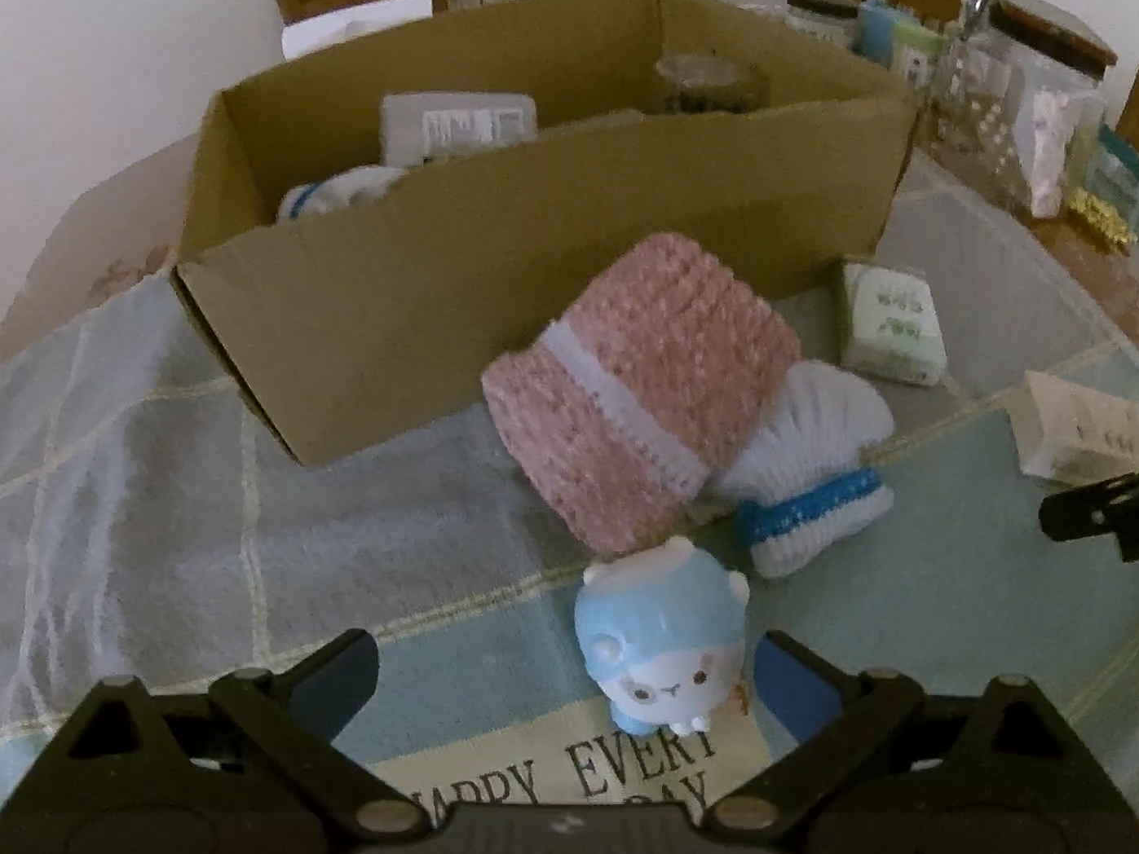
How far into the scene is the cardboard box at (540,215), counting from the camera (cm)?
That's 17.2 cm.
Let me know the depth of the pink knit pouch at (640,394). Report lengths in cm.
Depth: 15.7 cm.
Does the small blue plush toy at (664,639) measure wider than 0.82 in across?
yes
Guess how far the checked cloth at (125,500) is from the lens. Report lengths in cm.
About 22.0 cm.
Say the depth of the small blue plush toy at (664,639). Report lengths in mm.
Roughly 143 mm from the viewpoint.
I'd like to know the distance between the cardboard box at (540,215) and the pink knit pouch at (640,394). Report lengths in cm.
Looks like 6.7 cm.
